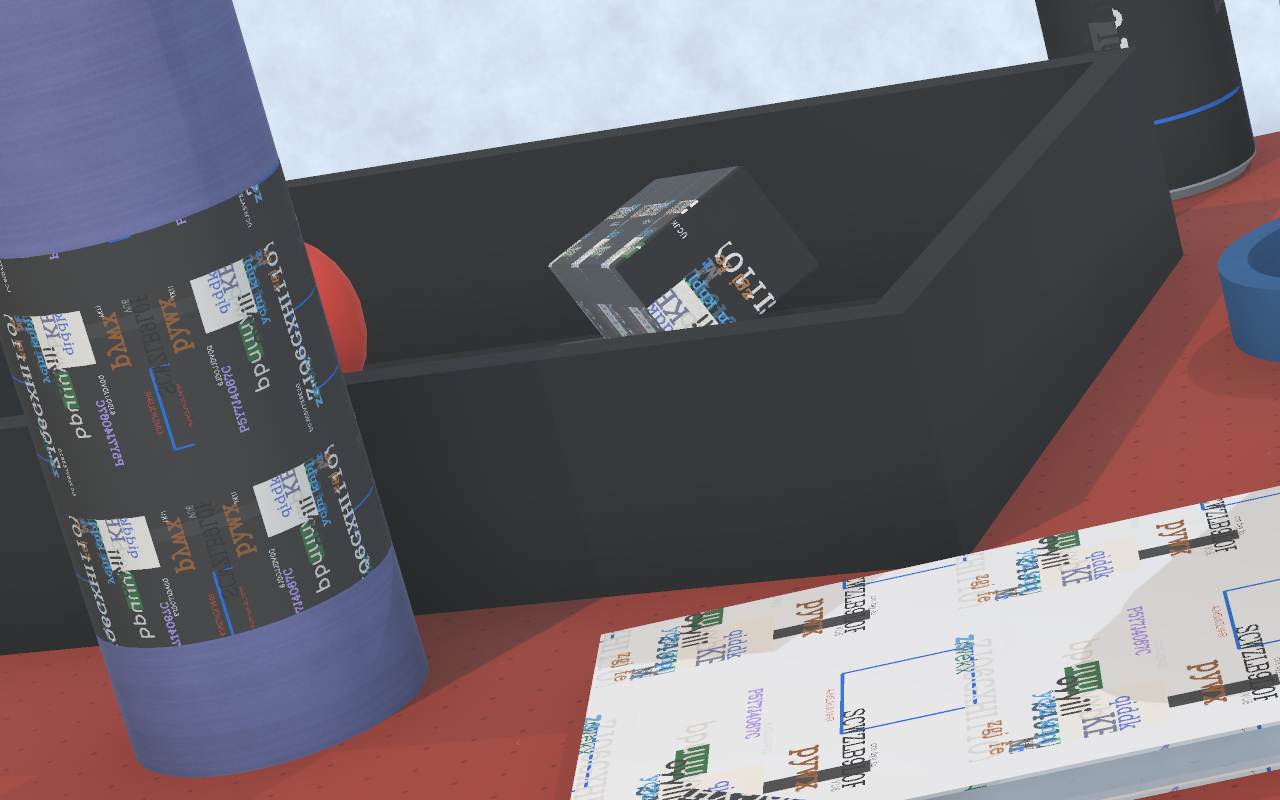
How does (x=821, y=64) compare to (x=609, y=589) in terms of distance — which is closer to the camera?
(x=609, y=589)

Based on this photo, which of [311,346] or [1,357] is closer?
[311,346]

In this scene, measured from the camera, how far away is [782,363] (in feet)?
3.334

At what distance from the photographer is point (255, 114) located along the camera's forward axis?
98.8 cm

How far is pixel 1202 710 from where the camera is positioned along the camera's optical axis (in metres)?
0.853

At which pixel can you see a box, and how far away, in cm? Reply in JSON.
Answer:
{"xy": [685, 257], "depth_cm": 108.1}

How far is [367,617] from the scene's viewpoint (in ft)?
3.324

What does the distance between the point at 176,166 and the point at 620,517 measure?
177 millimetres

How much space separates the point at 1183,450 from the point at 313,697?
0.263 metres

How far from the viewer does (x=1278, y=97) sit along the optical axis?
3984mm

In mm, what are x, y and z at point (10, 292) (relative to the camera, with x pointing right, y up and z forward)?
(-169, 29, 979)

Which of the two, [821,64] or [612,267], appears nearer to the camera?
[612,267]

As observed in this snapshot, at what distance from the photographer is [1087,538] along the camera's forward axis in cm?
97.8

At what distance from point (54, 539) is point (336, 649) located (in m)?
0.164

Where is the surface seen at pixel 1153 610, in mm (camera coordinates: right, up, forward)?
(130, -53, 919)

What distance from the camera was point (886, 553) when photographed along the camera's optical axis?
3.368ft

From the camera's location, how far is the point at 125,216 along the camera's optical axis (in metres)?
0.960

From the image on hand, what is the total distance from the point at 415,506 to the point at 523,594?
0.041m
